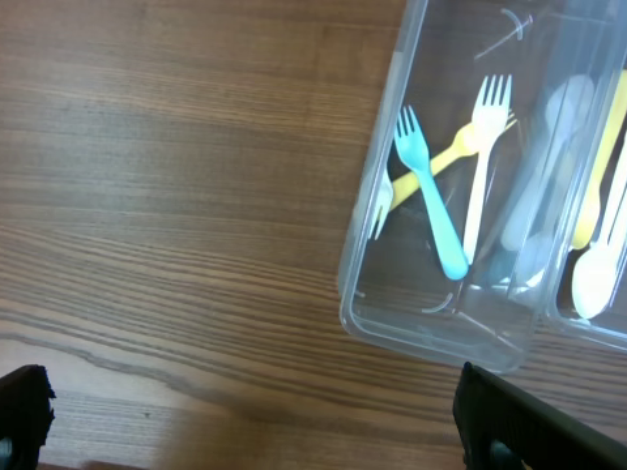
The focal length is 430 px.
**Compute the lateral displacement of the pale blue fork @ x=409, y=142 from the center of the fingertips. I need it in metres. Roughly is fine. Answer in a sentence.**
The TCP must translate sideways to align with the pale blue fork @ x=409, y=142, by 0.14 metres right.

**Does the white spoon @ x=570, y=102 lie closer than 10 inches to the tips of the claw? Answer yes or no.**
No

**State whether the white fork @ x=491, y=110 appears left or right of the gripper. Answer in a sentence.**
From the hand's current position, the white fork @ x=491, y=110 is to the right.

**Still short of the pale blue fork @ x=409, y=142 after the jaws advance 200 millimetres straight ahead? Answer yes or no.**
Yes

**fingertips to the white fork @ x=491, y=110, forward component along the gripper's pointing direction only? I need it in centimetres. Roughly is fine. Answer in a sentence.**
The along-axis distance from the fingertips to the white fork @ x=491, y=110 works out to 32 centimetres.

